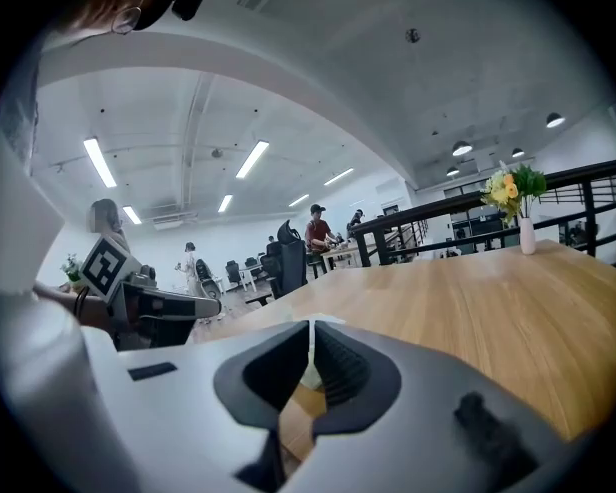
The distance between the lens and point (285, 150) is 378.4 centimetres.
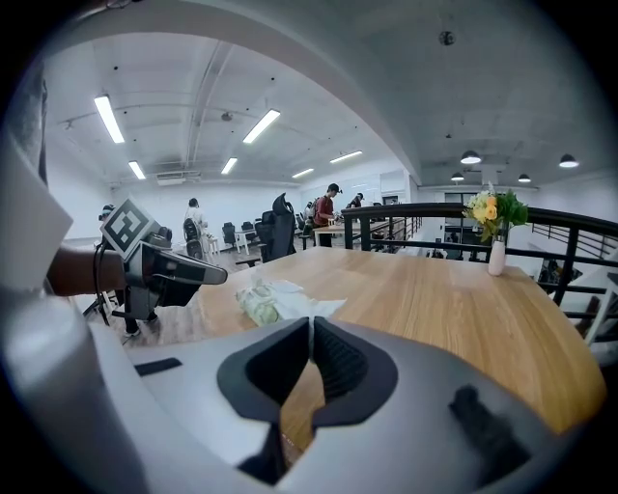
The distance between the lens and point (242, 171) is 534.2 centimetres.
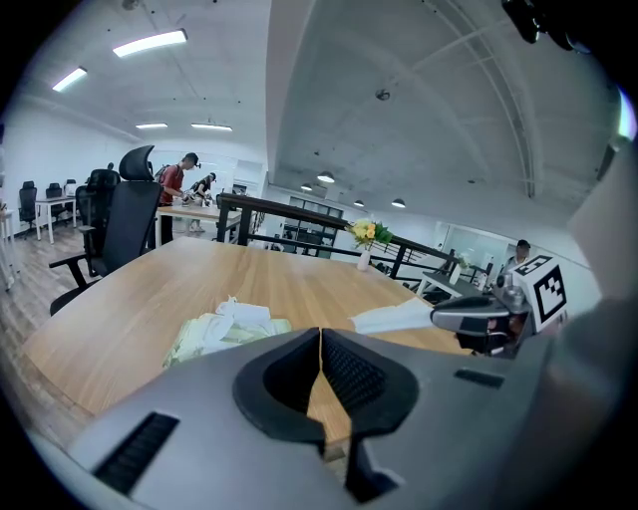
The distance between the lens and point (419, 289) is 142.8 centimetres.
